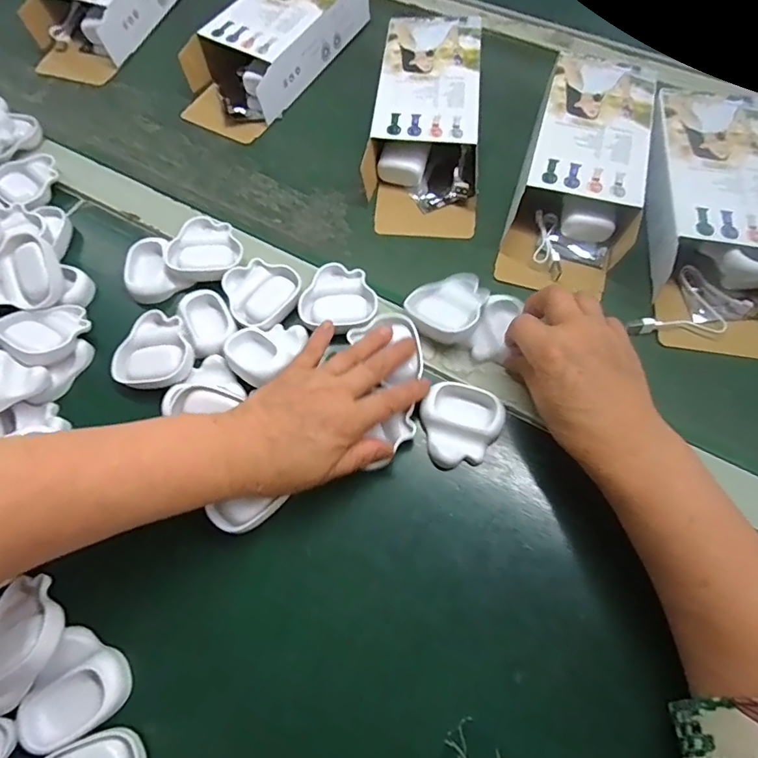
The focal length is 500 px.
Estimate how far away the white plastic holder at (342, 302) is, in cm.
42.1
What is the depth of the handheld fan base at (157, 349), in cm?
39.8
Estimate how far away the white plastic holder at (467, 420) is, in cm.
36.8
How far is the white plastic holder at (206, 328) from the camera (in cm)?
41.5
